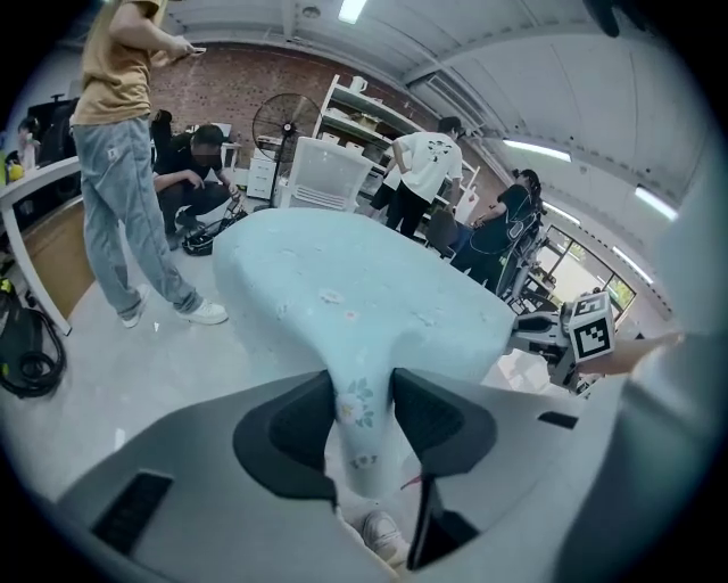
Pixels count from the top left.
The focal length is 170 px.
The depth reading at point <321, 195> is 1.02 metres.
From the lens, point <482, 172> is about 3.22 metres away.
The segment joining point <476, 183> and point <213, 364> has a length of 5.24 metres.
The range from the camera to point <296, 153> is 0.76 metres.
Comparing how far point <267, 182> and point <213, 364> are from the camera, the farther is point <267, 182>.
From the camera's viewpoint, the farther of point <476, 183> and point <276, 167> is point <476, 183>.
